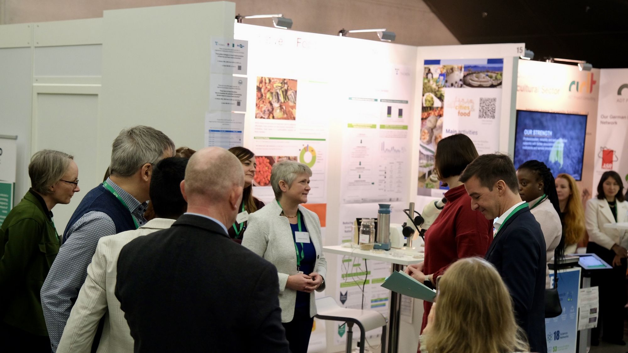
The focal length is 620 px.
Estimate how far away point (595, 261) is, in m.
5.37
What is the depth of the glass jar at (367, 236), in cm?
454.3
